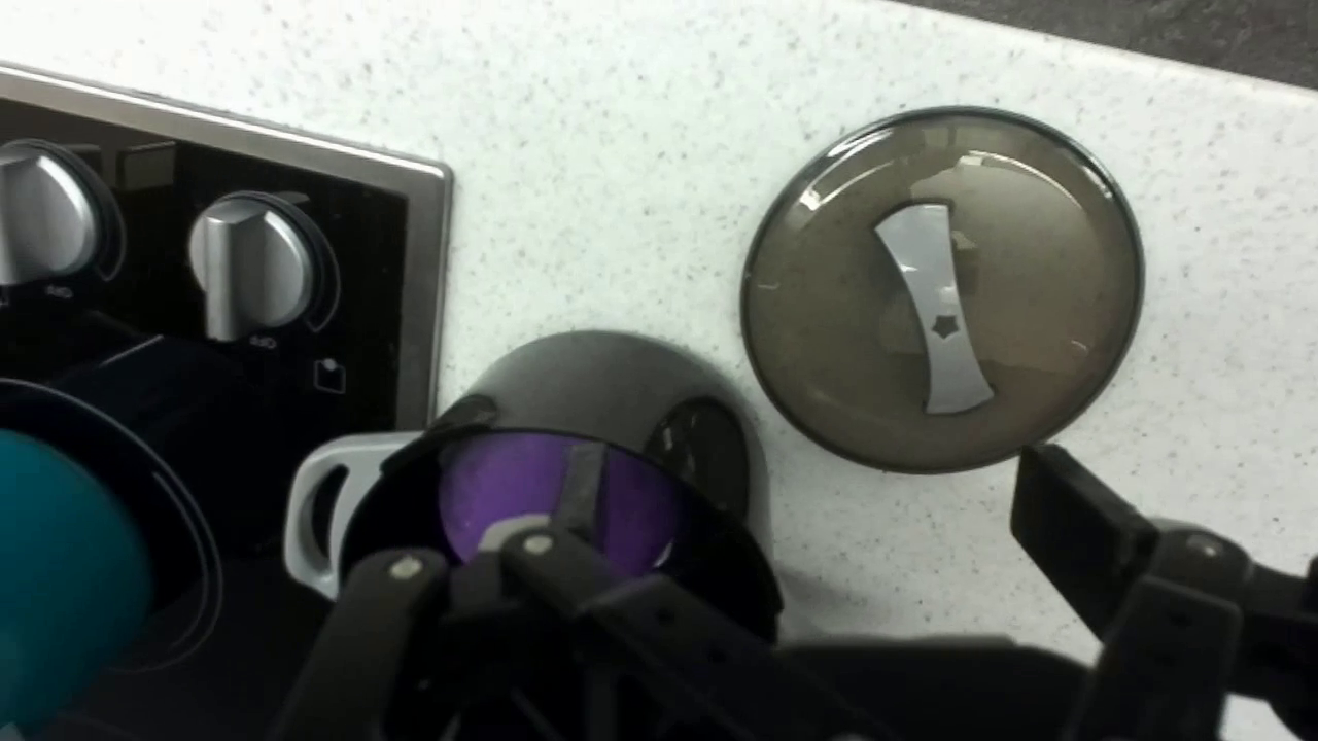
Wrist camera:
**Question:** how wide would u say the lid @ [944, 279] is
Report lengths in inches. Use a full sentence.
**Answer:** A gripper closing on the lid @ [944, 279] needs an opening of about 4.4 in.

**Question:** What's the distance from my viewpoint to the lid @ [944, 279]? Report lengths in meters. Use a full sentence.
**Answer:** The range from the camera to the lid @ [944, 279] is 0.208 m.

